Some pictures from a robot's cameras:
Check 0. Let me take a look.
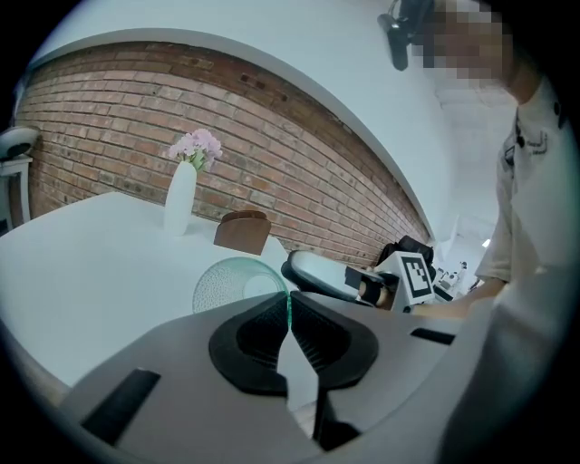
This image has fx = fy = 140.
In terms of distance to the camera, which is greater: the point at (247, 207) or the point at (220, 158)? The point at (247, 207), by depth.
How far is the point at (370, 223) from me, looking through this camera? Somewhere near 93.9 centimetres.
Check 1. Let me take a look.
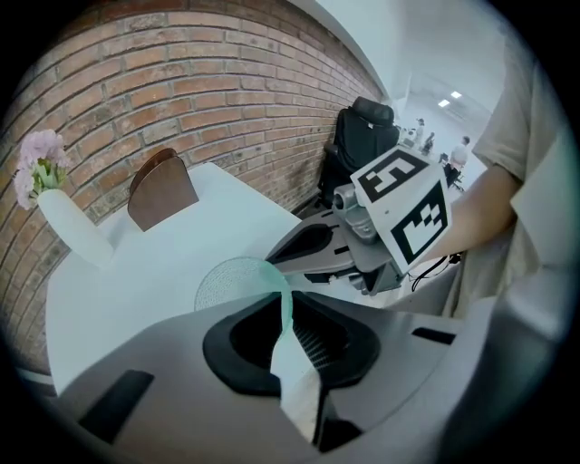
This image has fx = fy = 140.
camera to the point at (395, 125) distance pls About 77.2 centimetres from the camera.
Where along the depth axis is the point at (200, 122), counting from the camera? The camera is 33.8 centimetres from the point at (200, 122).
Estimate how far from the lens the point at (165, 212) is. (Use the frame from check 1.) About 24.8 centimetres from the camera.
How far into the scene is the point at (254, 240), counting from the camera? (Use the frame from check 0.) 41.9 centimetres from the camera.
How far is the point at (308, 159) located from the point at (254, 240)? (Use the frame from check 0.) About 46.0 centimetres apart.
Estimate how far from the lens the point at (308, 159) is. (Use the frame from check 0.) The depth is 60.8 centimetres.
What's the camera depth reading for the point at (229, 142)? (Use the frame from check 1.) The depth is 46.4 centimetres.
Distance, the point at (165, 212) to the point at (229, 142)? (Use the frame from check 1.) Estimated: 37.7 centimetres.
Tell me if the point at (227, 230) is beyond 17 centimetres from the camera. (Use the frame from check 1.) Yes.
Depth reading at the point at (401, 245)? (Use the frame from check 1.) The point at (401, 245) sits about 7.7 centimetres away.
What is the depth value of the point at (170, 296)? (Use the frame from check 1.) About 16.6 centimetres.
